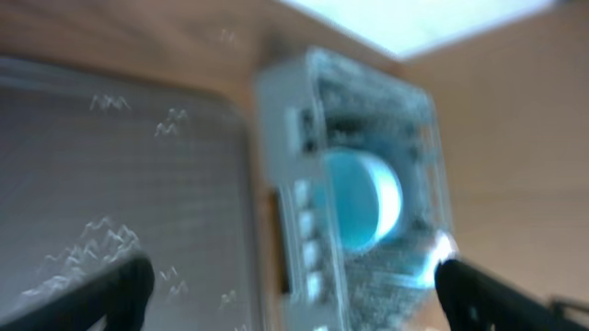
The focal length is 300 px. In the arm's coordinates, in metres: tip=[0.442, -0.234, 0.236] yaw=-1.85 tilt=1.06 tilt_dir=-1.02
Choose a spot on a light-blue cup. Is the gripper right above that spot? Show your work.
Light-blue cup: at (363, 177)
Spot straight below the gripper: (69, 248)
Error right in the picture ≈ 0.330 m
Error up in the picture ≈ 0.102 m
Picture right, in the arm's axes = (cos(yaw), sin(yaw)) = (cos(-1.85), sin(-1.85)) = (-0.276, -0.961)
Picture up, in the arm's axes = (-sin(yaw), cos(yaw)) = (0.961, -0.276)
Move = error right · picture right + error up · picture up = 0.330 · (-0.276, -0.961) + 0.102 · (0.961, -0.276) = (0.007, -0.345) m
Target = tip + move = (0.442, -0.234) + (0.007, -0.345) = (0.449, -0.579) m
Length of the move = √(0.007² + (-0.345)²) = 0.345 m
Lined up (within 0.02 m)? 0.345 ≥ 0.02, so no
